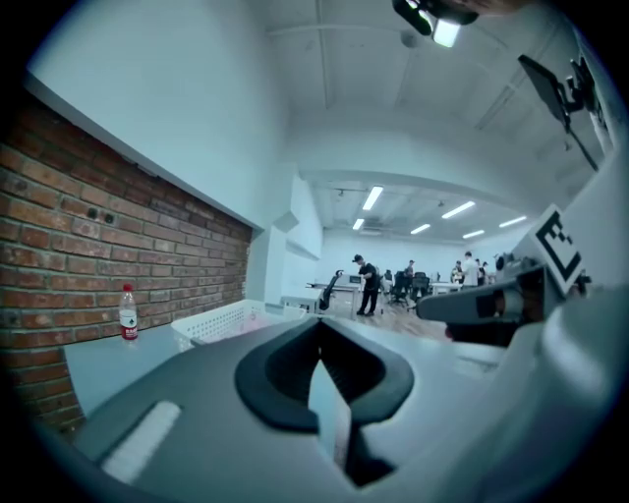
(1) What's the depth of the surface at column 413, row 192 in this frame? Give it in feet.
Solution: 10.0 ft
(2) is the surface at column 269, row 144 nearer to camera compared to the basket at pixel column 219, row 320
Solution: Nope
(3) Is the surface at column 218, row 264 farther from the camera than the surface at column 401, row 301?
Solution: Nope
(4) distance from camera to the surface at column 242, row 258? Give it in feet.
Solution: 3.9 ft
(5) how far away is the surface at column 436, row 150 from the camera in this shot
Give it in feet.
Solution: 4.3 ft
(6) Quick sanity check: the surface at column 447, row 253 more than 6 ft out from the camera?
Solution: Yep
